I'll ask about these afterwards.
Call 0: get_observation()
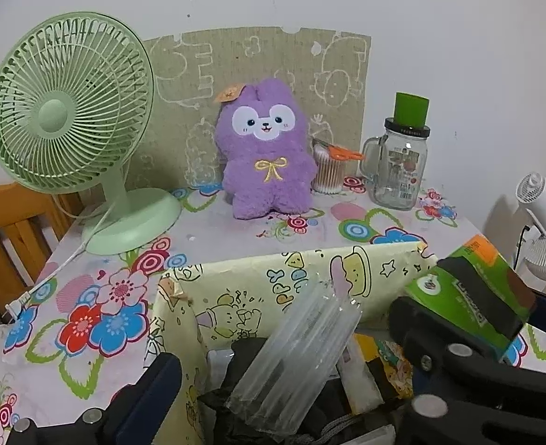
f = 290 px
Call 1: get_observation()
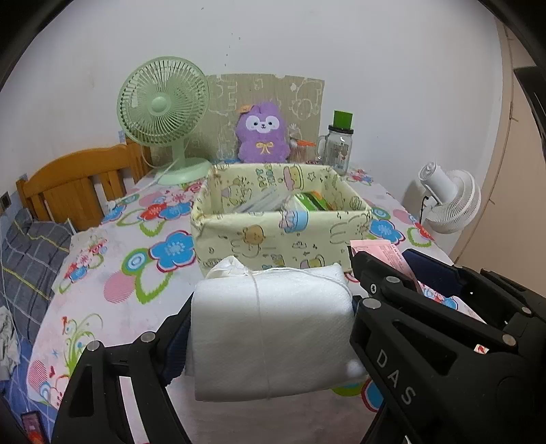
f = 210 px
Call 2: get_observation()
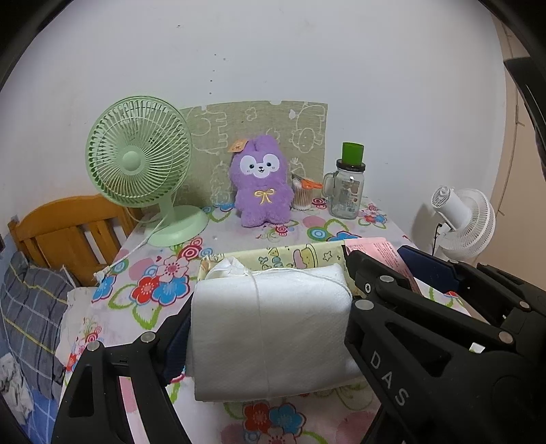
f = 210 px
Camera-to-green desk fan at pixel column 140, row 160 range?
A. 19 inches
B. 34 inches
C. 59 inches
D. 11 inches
D
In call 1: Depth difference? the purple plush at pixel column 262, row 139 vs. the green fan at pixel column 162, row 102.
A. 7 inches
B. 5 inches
A
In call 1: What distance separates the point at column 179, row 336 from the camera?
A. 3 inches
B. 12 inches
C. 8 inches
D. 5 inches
A
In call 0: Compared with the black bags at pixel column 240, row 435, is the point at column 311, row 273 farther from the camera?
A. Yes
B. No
A
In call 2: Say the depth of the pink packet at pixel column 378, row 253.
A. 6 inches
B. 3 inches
A
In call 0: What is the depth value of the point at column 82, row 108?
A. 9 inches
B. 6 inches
A
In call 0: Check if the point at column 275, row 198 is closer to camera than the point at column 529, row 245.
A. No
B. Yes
B
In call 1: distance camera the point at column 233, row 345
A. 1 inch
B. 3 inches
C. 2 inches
B
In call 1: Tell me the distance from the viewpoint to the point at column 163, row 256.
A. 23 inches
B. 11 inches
B
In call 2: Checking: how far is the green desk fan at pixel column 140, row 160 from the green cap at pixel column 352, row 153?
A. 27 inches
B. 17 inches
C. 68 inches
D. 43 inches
B
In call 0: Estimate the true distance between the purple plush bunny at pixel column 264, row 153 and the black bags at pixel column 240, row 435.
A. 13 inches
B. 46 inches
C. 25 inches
A
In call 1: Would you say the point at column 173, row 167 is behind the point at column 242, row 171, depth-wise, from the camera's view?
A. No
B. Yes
B
